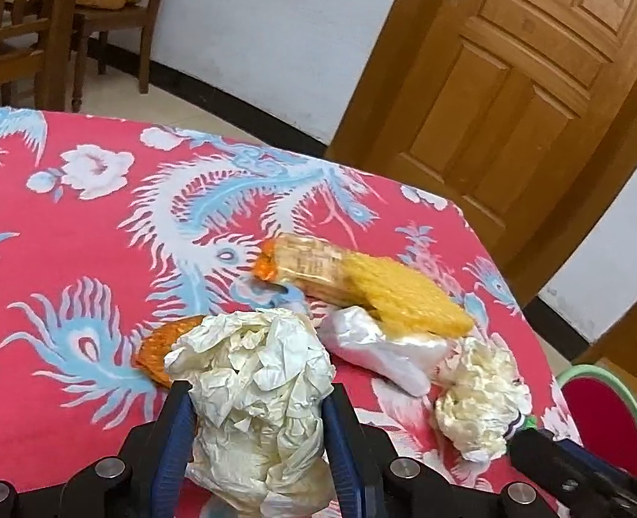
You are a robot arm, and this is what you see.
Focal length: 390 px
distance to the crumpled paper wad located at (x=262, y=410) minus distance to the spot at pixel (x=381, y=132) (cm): -150
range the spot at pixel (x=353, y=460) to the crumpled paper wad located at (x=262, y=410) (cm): 3
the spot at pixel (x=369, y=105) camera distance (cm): 136
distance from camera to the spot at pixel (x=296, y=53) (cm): 138
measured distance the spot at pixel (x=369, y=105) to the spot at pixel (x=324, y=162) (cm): 108
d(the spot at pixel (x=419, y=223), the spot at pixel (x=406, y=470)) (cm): 33
